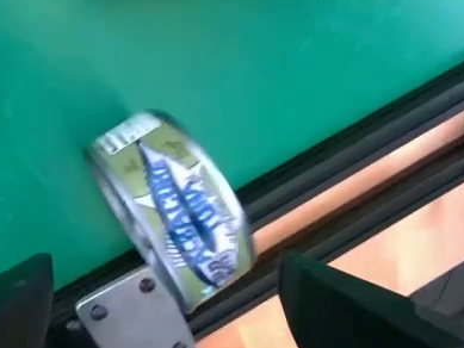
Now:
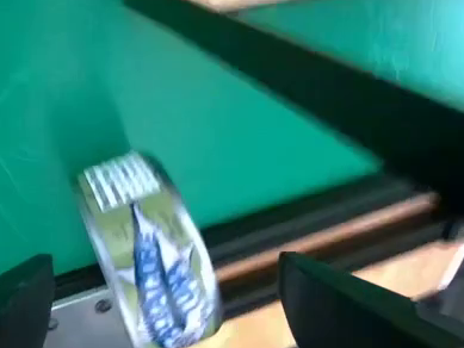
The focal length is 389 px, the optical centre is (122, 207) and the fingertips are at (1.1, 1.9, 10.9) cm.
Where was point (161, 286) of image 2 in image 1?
[180, 205]
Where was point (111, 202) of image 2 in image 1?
[119, 147]
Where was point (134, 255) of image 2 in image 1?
[147, 182]
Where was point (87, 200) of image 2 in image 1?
[98, 162]
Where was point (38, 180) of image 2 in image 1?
[59, 169]
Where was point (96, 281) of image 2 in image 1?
[137, 263]
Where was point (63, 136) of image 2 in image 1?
[73, 122]
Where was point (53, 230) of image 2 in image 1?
[85, 219]
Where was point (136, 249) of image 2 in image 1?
[149, 177]
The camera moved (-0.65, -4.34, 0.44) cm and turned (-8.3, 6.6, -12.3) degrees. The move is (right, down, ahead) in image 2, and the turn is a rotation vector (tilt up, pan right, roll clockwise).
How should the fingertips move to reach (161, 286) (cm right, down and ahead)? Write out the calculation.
Same point in image 1: (180, 205)
Lens distortion: small
With the camera's turn undone = (180, 205) rotated by (8.3, -6.6, 12.3) degrees = (140, 157)
Parallax in y = 157 − 286 = -129 px
Pixels from centre = 157 − 207 = -50 px
Depth = (focal length × move down − pixels from centre × move ahead) ÷ parallax = (389 × (-4.34) − (-50) × 0.44) ÷ (-129) = (-1688.26 − (-22)) ÷ (-129) = -1666.26 ÷ (-129) = 12.9 cm
Right of the camera = (x − centre x) × depth ÷ focal length = (161 − 122) × 12.9 ÷ 389 = 1.3 cm
Down from the camera = (y − centre y) × depth ÷ focal length = (286 − 207) × 12.9 ÷ 389 = 2.6 cm
Offset = (right, down, depth) − fingertips = (1.3, 2.6, 12.9) − (1.1, 1.9, 10.9) = (0.2, 0.7, 2.0) cm
Would closing now pinch that exact spot? no
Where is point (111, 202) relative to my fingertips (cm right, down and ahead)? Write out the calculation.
Same point in image 1: (119, 147)
Lens distortion: small
With the camera's turn undone = (119, 147) rotated by (8.3, -6.6, 12.3) degrees = (93, 83)
Parallax in y = 83 − 202 = -119 px
Pixels from centre = 83 − 207 = -124 px
Depth = (focal length × move down − pixels from centre × move ahead) ÷ parallax = (389 × (-4.34) − (-124) × 0.44) ÷ (-119) = (-1688.26 − (-54.56)) ÷ (-119) = -1633.7 ÷ (-119) = 13.7 cm
Right of the camera = (x − centre x) × depth ÷ focal length = (111 − 122) × 13.7 ÷ 389 = -0.4 cm
Down from the camera = (y − centre y) × depth ÷ focal length = (202 − 207) × 13.7 ÷ 389 = -0.2 cm
Offset = (right, down, depth) − fingertips = (-0.4, -0.2, 13.7) − (1.1, 1.9, 10.9) = (-1.5, -2.1, 2.8) cm
Would closing now pinch that exact spot? no
